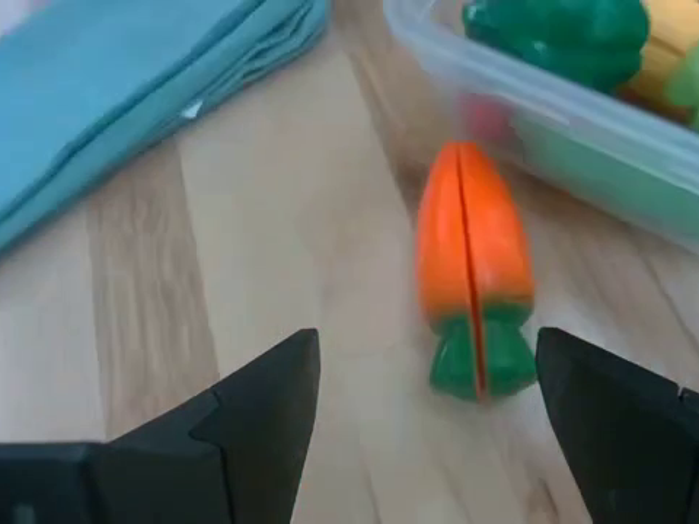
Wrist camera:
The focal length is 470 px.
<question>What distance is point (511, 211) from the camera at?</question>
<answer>Approx. 15.0 cm</answer>
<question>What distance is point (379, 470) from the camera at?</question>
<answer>Approx. 15.8 cm</answer>
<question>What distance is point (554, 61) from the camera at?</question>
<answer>Approx. 13.5 cm</answer>
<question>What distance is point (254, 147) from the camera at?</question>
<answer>Approx. 21.7 cm</answer>
